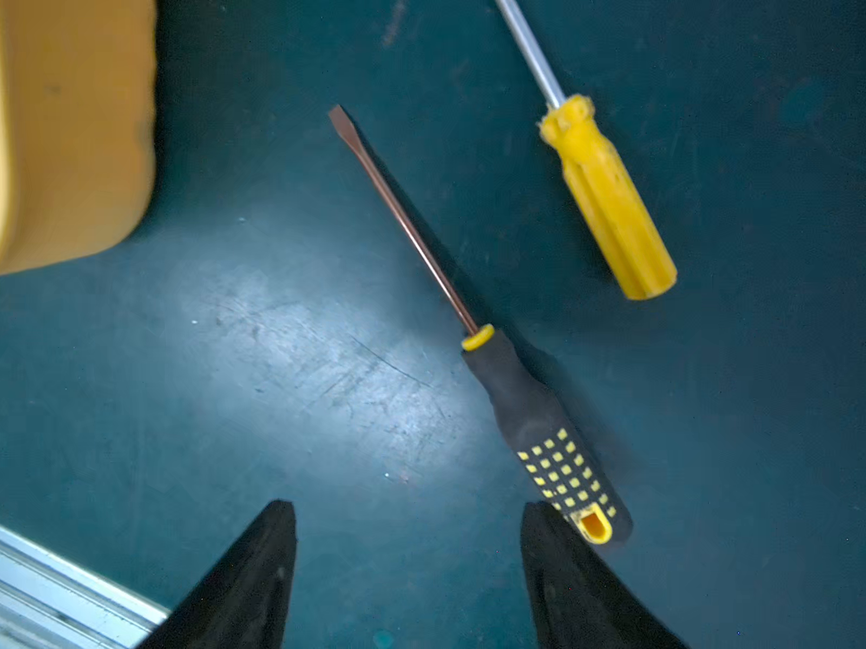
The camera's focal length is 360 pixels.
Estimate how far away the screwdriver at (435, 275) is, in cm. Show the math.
Actual span ≈ 18.9 cm
Opposite edges: (331, 120), (614, 544)
Span in the image = √((614 − 331)² + (544 − 120)²) = 510 px
Distance from the camera = focal length × actual span ÷ span in the image = 360 × 18.9 ÷ 510 = 13.3 cm
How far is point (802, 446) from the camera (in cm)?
15.2
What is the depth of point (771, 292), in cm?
14.0
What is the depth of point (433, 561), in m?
0.184
